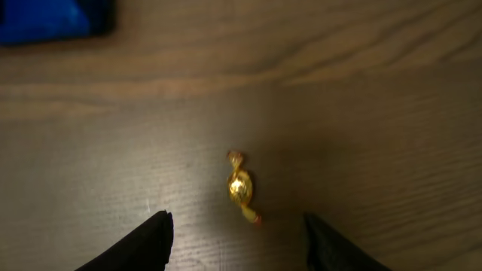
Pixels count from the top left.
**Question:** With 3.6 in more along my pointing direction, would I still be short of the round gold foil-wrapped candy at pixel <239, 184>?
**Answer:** No

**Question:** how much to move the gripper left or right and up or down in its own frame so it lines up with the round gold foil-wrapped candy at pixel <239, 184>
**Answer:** 0.1 in to the left, 1.7 in down

